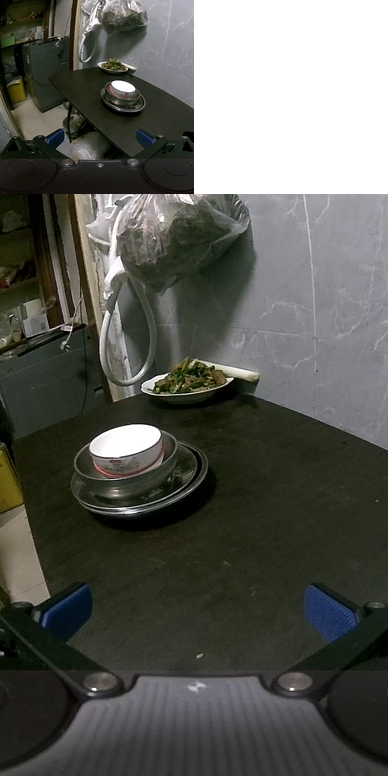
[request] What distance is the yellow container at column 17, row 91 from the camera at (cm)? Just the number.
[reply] 137.7
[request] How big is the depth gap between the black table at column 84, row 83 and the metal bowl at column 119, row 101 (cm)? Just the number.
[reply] 18.0
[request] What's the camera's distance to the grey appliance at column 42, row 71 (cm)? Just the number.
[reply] 110.8
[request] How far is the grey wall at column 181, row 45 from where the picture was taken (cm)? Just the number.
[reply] 40.8
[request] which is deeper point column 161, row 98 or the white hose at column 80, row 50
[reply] white hose at column 80, row 50
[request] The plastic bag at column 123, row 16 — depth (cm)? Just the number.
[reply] 47.5
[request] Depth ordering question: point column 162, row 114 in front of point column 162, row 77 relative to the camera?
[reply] yes
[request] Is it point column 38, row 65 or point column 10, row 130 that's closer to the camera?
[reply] point column 10, row 130
